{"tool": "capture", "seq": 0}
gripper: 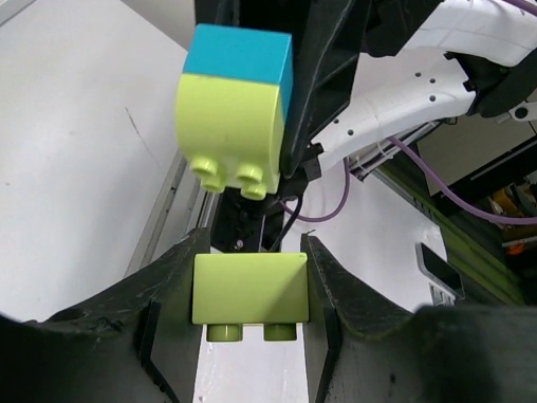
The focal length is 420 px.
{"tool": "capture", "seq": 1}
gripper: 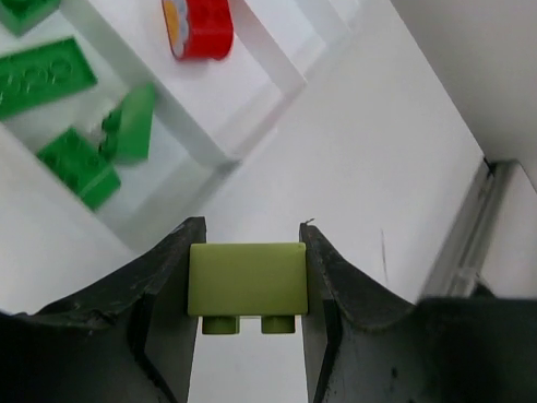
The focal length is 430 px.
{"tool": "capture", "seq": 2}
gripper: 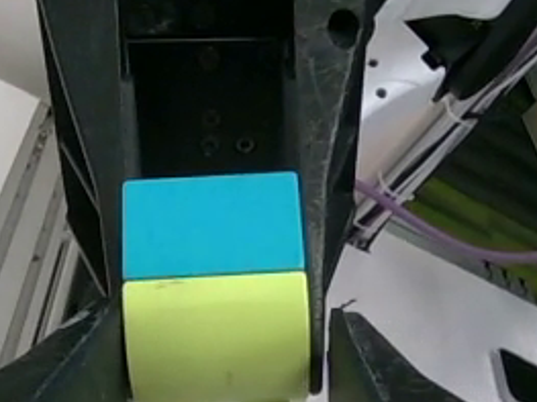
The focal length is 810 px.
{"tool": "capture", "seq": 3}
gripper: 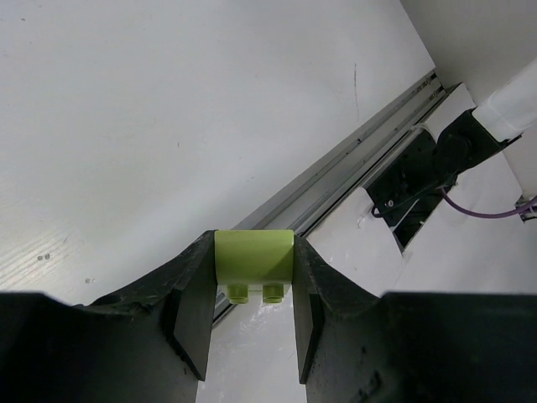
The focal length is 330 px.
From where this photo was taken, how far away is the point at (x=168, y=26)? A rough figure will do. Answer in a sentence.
From where the picture was taken, the point at (x=168, y=26) is about 376 millimeters away.
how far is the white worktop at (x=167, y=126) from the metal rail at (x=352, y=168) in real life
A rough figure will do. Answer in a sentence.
The 3D distance between the metal rail at (x=352, y=168) and the white worktop at (x=167, y=126) comes to 275 millimeters.
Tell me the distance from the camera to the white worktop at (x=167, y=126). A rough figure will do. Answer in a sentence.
The white worktop at (x=167, y=126) is at a depth of 355 millimeters.
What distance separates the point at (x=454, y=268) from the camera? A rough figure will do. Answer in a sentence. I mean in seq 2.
The distance between the lens and the point at (x=454, y=268) is 968 millimeters.
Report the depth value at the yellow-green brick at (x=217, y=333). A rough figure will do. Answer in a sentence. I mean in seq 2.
The depth at the yellow-green brick at (x=217, y=333) is 137 millimeters.
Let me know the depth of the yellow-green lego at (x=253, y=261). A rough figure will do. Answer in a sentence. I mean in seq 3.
The yellow-green lego at (x=253, y=261) appears at a camera distance of 131 millimeters.
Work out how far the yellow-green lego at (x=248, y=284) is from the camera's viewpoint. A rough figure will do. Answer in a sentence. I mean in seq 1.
The estimated depth of the yellow-green lego at (x=248, y=284) from the camera is 115 millimeters.
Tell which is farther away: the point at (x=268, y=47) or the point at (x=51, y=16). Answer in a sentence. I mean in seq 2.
Of the point at (x=268, y=47) and the point at (x=51, y=16), the one with the larger depth is the point at (x=268, y=47).
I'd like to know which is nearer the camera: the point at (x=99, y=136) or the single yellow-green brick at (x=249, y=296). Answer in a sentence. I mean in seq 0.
Between the point at (x=99, y=136) and the single yellow-green brick at (x=249, y=296), the one more in the foreground is the single yellow-green brick at (x=249, y=296).
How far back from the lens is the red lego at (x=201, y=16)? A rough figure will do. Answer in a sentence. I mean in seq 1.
Relative to the camera, the red lego at (x=201, y=16) sits at a depth of 283 millimeters.
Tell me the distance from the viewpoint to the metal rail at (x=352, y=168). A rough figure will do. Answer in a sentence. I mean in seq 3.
The metal rail at (x=352, y=168) lies at roughly 495 millimeters from the camera.
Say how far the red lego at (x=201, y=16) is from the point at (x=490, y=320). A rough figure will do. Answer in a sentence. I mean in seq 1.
The red lego at (x=201, y=16) and the point at (x=490, y=320) are 291 millimeters apart.
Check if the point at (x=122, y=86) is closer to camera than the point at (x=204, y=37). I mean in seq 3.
Yes
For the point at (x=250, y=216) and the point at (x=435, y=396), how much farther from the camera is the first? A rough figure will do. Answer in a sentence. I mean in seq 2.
Along the optical axis, the point at (x=250, y=216) is offset behind the point at (x=435, y=396) by 47 millimeters.
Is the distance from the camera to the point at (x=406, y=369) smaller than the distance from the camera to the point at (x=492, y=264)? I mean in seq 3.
Yes
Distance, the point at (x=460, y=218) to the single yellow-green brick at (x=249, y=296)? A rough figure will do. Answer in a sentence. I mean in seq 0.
The estimated distance from the single yellow-green brick at (x=249, y=296) to the point at (x=460, y=218) is 4102 millimeters.
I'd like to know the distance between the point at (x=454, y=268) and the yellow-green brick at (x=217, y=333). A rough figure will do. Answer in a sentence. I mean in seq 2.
Going straight from the point at (x=454, y=268) to the yellow-green brick at (x=217, y=333) covers 865 millimeters.
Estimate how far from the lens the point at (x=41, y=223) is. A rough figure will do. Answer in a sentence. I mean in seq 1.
In camera coordinates, the point at (x=41, y=223) has a depth of 253 millimeters.
